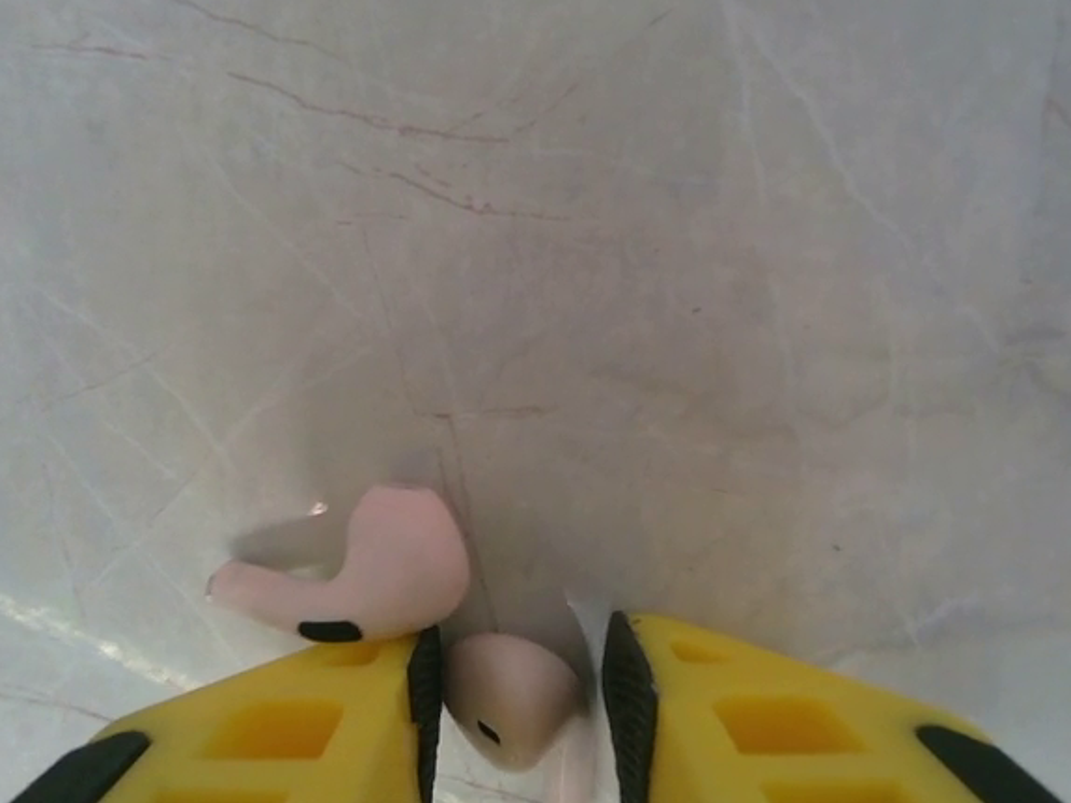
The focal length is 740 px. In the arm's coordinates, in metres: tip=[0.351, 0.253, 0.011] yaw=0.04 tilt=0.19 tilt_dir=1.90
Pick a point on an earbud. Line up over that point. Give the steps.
Earbud: pixel (400, 583)
Spot straight below the gripper: (525, 652)
Gap right in the image ≈ -0.013 m
Gap up in the image ≈ 0.016 m
Image right, in the arm's axes = (cos(yaw), sin(yaw)) = (cos(0.04), sin(0.04)) = (0.999, 0.040)
Image up, in the arm's axes = (-sin(yaw), cos(yaw)) = (-0.040, 0.999)
Move = gap right × image right + gap up × image up = -0.013 × (0.999, 0.040) + 0.016 × (-0.040, 0.999) = (-0.014, 0.015) m
Target = tip + move = (0.351, 0.253) + (-0.014, 0.015) = (0.337, 0.268) m
Length of the move = √((-0.014)² + 0.015²) = 0.021 m
Lined up before moving (within 0.02 m)? 0.021 ≥ 0.02, so no
